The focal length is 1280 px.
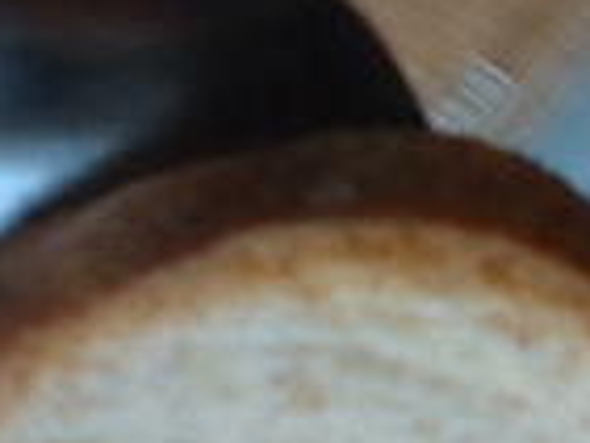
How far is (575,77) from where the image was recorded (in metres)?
0.30

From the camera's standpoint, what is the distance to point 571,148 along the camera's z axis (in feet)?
1.00

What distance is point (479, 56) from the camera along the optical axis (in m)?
0.36

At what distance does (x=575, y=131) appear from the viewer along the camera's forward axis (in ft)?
0.99

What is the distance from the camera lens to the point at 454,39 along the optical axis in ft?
1.19
